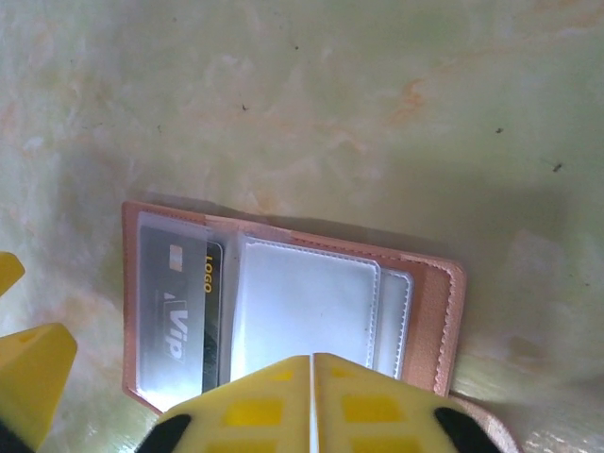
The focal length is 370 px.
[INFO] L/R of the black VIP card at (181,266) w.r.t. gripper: Left
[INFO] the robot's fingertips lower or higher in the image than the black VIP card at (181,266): Lower
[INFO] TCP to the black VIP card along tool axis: 67 millimeters
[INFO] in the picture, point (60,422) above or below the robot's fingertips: Below
